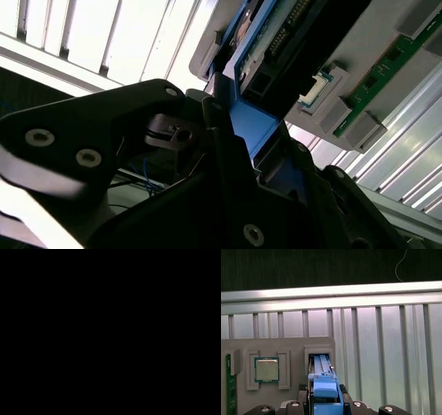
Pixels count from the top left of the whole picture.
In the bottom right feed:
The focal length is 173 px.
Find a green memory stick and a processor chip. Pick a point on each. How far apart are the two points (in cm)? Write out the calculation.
Green memory stick: pixel (228, 384), depth ≈ 24.3 cm
Processor chip: pixel (266, 369), depth ≈ 25.4 cm
Offset in the image plane ≈ 5.5 cm
Depth offset = 25.4 - 24.3 = 1.1 cm
Straight-line distance = √(offset in the image plane² + depth offset²) = √(5.5² + 1.1²) = 5.6 cm
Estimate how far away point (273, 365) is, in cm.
25.4
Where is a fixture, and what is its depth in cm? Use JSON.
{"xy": [221, 345], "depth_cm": 26.4}
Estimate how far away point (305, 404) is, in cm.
11.2
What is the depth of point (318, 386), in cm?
12.6
